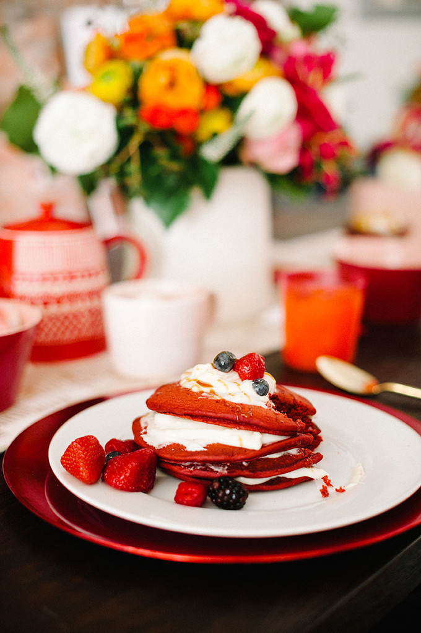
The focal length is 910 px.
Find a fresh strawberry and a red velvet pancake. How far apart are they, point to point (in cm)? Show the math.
Fresh strawberry: at (132, 471), depth ≈ 56.9 cm
Red velvet pancake: at (239, 416), depth ≈ 59.1 cm
Difference across the image ≈ 7.4 cm
Depth difference = 59.1 − 56.9 = 2.2 cm
Distance = √(difference across the image² + depth difference²) = √(7.4² + 2.2²) = 7.7 cm
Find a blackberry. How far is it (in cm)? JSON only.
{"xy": [227, 493], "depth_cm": 56.6}
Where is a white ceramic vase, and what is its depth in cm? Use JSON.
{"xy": [217, 242], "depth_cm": 97.1}
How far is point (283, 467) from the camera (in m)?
0.60
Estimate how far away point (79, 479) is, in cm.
57.5
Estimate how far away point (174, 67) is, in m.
0.84
